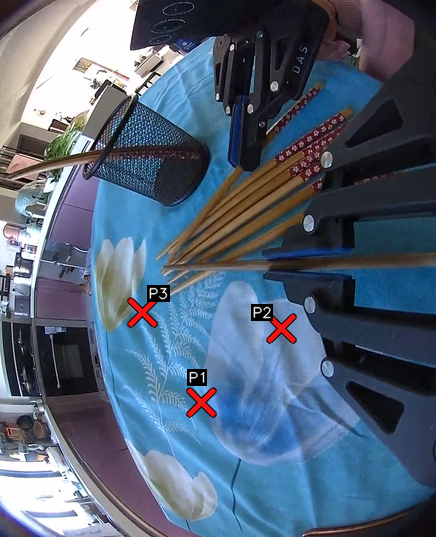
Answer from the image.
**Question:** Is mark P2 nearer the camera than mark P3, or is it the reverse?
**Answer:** Going with mark P2.

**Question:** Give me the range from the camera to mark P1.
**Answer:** 14.6cm or so.

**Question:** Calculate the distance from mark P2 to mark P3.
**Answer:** Around 14.8cm.

